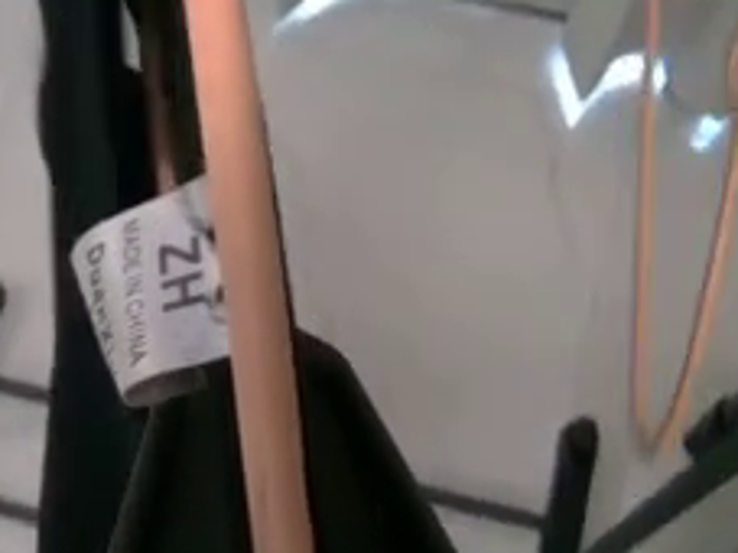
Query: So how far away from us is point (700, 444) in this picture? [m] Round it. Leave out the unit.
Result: 0.78
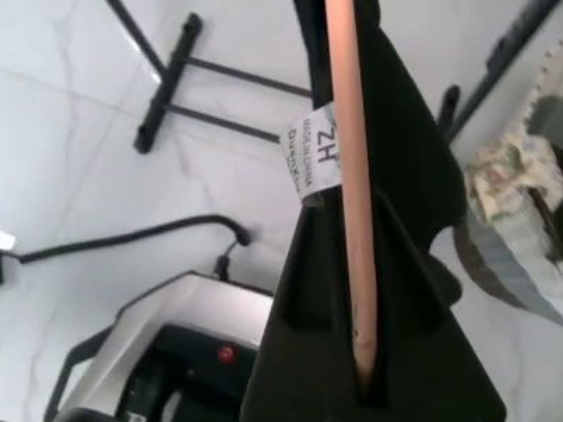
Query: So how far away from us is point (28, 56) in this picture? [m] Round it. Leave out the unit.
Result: 1.28
